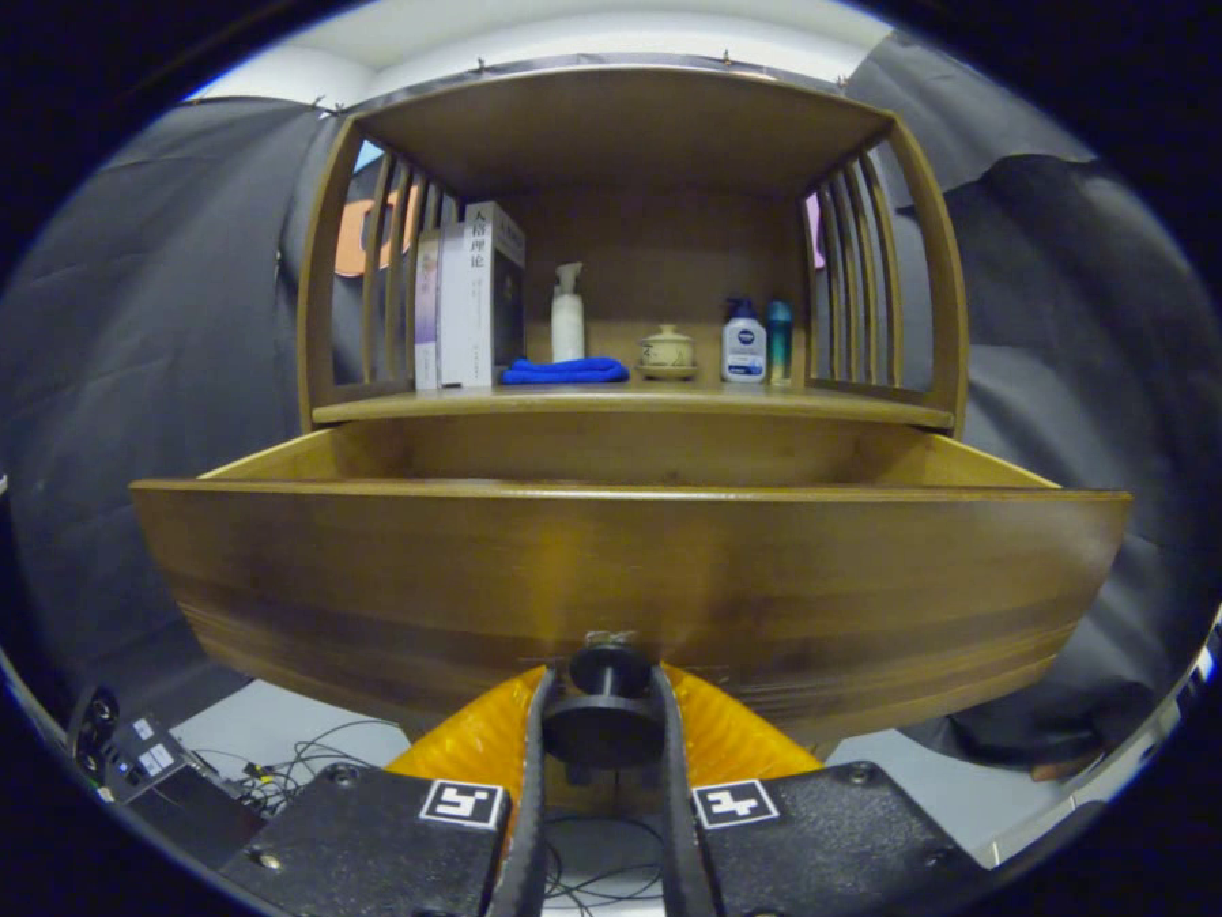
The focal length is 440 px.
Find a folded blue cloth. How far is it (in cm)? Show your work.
Position in the image: (564, 370)
Edge pixels: (502, 373), (627, 369)
Size in pixels = √((627 - 502)² + (373 - 369)²) = 125 px
Real size ≈ 14.3 cm
Distance from the camera = focal length × real size / size in pixels = 440 × 14.3 / 125 = 50.3 cm
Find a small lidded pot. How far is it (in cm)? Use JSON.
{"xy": [667, 351], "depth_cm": 52.5}
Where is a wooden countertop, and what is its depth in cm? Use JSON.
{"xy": [817, 402], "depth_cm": 30.3}
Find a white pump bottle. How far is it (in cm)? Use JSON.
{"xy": [568, 313], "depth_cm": 54.6}
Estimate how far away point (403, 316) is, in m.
0.450
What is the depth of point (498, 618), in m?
0.139
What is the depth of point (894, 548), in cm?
13.0
